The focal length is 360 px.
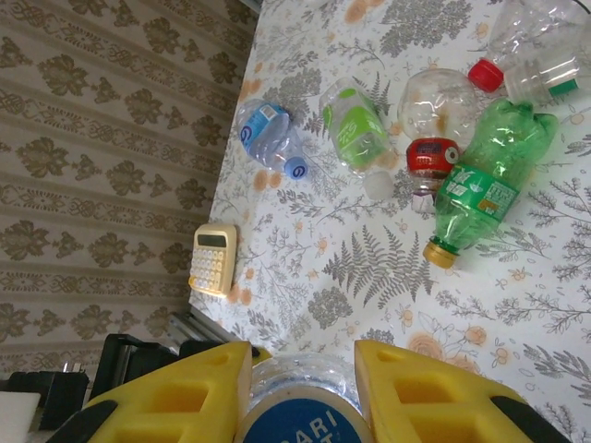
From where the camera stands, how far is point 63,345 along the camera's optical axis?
652mm

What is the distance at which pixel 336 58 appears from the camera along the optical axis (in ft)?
1.810

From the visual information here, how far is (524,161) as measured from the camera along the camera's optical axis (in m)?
0.308

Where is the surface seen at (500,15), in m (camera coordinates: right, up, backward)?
(0.213, 0.216, -0.374)

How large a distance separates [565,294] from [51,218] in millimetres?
723

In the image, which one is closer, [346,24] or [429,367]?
[429,367]

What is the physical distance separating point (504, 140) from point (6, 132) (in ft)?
2.241

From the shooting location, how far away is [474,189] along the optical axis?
0.310 meters

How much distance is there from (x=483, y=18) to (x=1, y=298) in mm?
794

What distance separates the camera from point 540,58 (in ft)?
1.014

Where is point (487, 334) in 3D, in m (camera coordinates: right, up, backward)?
(0.178, -0.107, -0.337)

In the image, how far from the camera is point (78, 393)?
0.188m

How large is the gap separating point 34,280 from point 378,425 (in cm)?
72.0

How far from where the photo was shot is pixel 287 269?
548 mm

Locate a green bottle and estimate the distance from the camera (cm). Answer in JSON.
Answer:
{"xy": [480, 185], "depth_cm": 30.8}

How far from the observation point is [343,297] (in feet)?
1.527

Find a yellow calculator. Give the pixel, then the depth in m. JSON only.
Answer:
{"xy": [212, 260], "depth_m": 0.660}

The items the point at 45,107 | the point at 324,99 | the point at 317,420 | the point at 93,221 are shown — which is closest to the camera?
the point at 317,420
